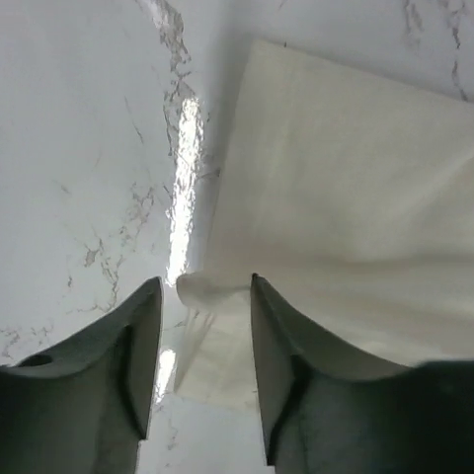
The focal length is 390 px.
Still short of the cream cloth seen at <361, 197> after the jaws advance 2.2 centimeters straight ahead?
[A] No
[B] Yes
B
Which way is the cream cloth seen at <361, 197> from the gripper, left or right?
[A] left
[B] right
B
